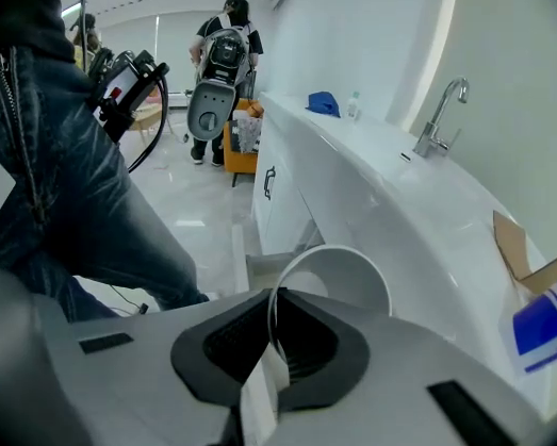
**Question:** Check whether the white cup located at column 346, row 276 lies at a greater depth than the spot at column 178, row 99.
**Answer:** no

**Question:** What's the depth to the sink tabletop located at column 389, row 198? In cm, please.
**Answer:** ~9.8cm

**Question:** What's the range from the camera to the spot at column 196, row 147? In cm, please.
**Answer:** ~142.8cm

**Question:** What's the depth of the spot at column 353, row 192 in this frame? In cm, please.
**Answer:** ~12.7cm

